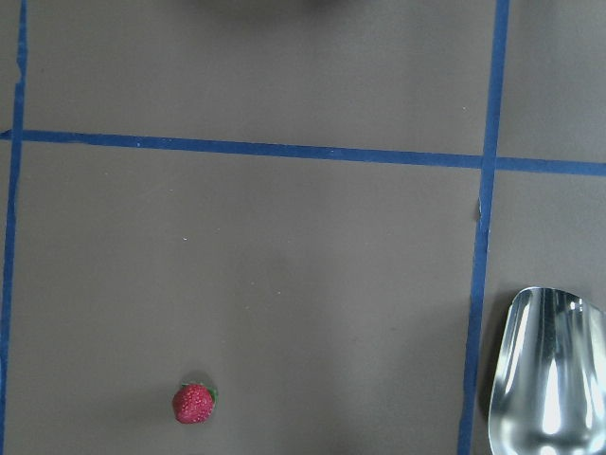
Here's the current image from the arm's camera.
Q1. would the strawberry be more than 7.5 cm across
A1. Nope.

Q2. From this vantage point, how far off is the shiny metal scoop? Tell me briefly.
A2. 32.5 cm, roughly.

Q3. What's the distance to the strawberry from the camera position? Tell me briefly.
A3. It's 34.6 cm away.

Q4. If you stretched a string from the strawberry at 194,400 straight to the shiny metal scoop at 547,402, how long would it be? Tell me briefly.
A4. Looks like 26.9 cm.

